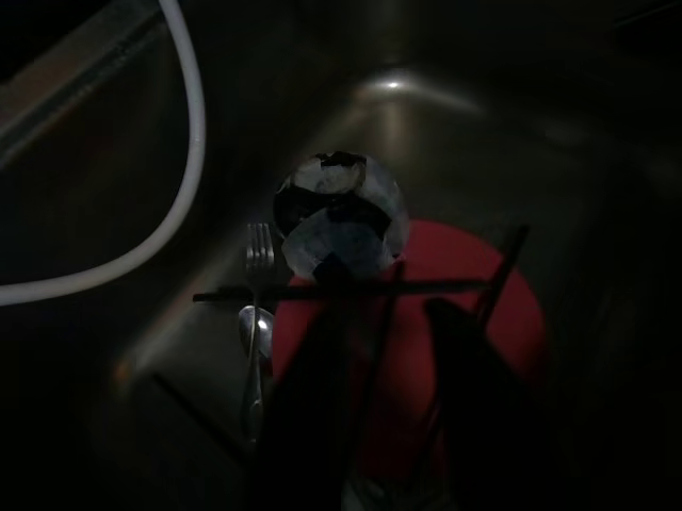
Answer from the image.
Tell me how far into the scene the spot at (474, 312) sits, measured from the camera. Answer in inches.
around 12.8 inches
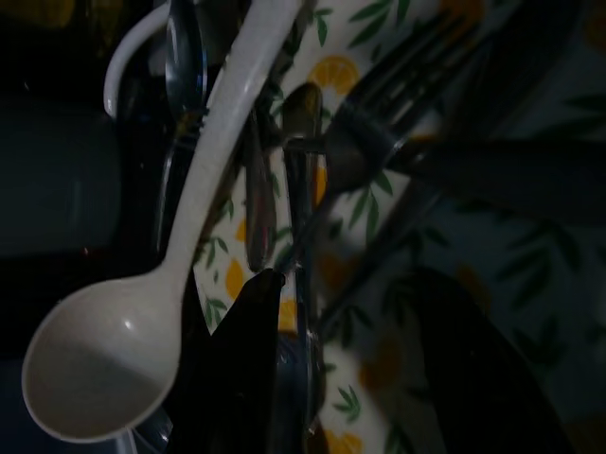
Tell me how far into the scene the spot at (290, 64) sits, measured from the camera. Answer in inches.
around 5.6 inches
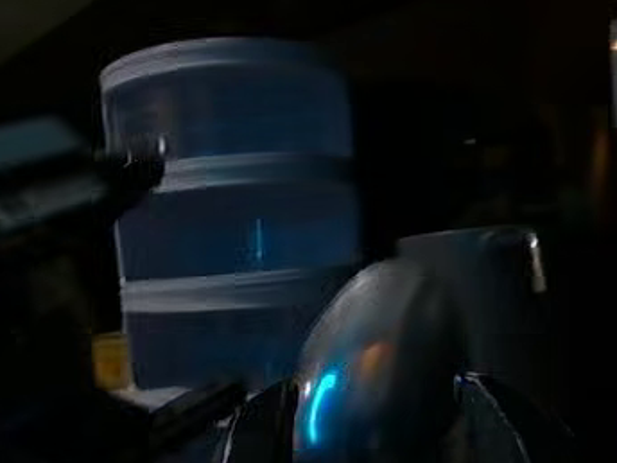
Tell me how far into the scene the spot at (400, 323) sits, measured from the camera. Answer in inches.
around 4.4 inches
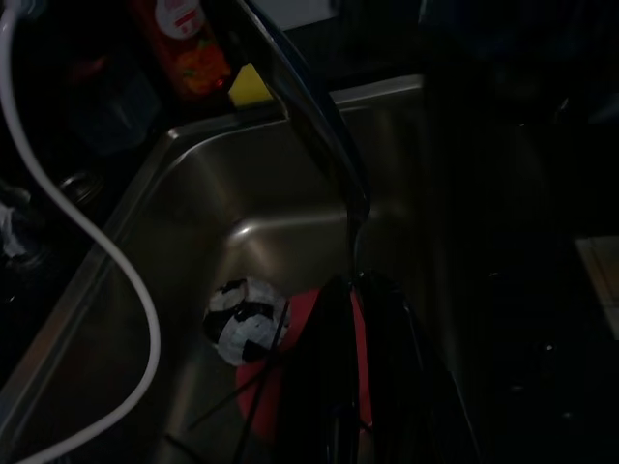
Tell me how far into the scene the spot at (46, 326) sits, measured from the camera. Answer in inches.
around 15.0 inches
